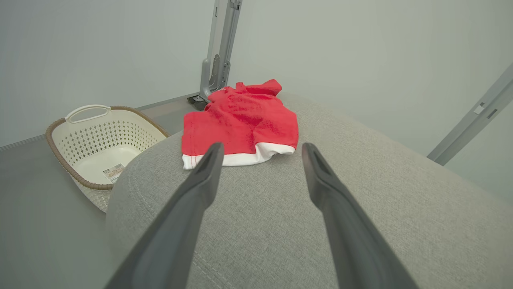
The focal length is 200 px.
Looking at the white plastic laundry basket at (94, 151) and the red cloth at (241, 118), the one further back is the white plastic laundry basket.
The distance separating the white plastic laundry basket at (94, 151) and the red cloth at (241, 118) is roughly 23.2 inches.
